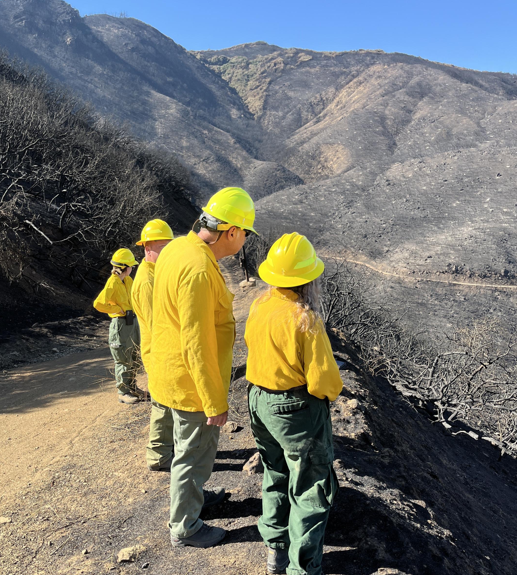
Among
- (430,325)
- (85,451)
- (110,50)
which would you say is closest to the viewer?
(85,451)

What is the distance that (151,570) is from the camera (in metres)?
2.45

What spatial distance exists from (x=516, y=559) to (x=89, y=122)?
31.0m

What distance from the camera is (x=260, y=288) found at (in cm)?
1285

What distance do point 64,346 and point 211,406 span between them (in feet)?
27.9

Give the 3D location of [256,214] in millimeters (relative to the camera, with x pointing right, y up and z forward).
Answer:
(-166, 6847, 43963)

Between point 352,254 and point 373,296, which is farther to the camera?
point 352,254

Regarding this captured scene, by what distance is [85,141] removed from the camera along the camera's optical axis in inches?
830

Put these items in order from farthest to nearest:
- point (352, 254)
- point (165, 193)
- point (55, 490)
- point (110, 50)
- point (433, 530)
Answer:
point (110, 50) → point (352, 254) → point (165, 193) → point (55, 490) → point (433, 530)

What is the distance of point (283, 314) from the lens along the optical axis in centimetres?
206

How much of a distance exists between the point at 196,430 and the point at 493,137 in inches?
2427

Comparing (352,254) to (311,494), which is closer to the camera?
(311,494)

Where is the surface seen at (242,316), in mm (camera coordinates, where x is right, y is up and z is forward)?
(-315, -564, 9120)

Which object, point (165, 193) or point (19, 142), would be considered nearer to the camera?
point (19, 142)

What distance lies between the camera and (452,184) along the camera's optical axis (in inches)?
1634

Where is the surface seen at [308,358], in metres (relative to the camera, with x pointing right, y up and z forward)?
(0.22, -0.30, 2.01)

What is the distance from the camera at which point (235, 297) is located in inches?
483

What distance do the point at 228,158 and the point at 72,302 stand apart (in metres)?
55.5

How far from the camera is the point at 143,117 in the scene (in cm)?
6739

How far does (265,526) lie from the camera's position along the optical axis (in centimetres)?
225

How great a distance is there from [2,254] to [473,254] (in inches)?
1106

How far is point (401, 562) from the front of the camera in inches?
96.0

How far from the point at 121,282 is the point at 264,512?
3.71 meters
